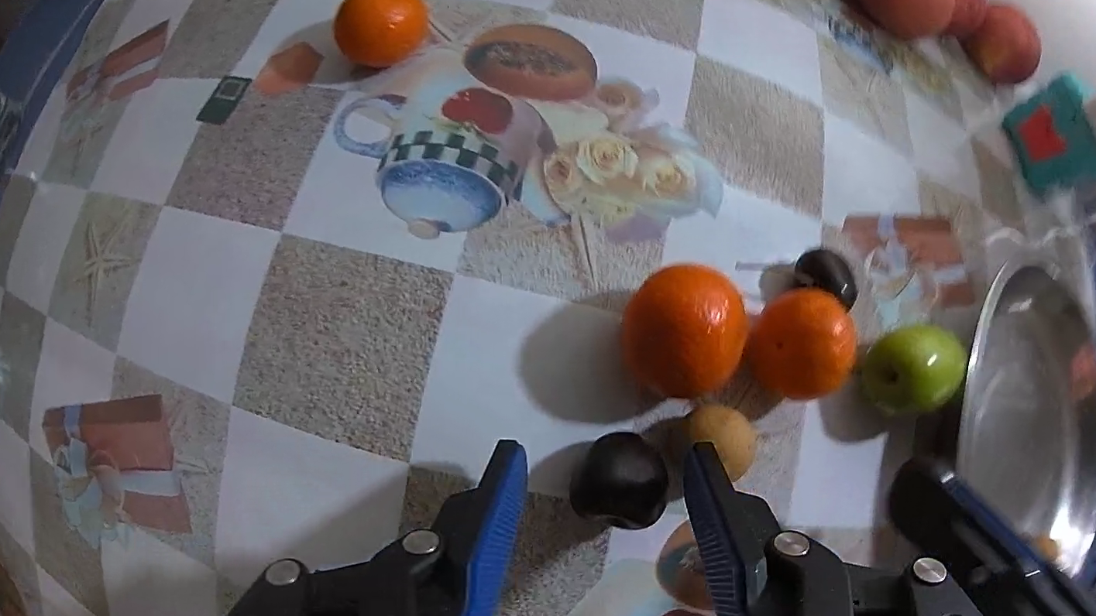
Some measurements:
Before I do anything, I need to know how wide the orange at [685, 322] is. (Unit: inches) Tell me briefly.
Answer: The orange at [685, 322]: about 1.4 inches.
Estimate how far the orange at [685, 322] lies from the green fruit at [912, 367] in the physical scene. (Unit: inches) Tell me briefly.
Answer: Best guess: 3.7 inches.
I'd like the distance from the camera to the green fruit at [912, 367]. (Unit: inches) Tell me briefly.
Answer: Around 5.7 inches.
